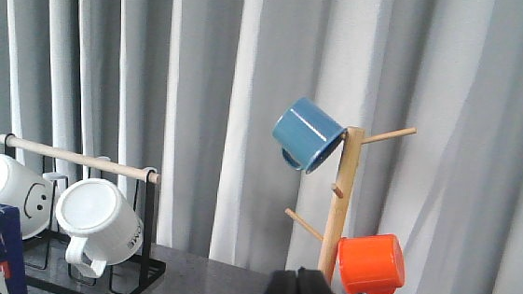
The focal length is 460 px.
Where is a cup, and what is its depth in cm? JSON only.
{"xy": [103, 226], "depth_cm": 54.2}
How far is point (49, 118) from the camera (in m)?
0.825
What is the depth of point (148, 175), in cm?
61.0
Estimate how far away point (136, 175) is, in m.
0.612
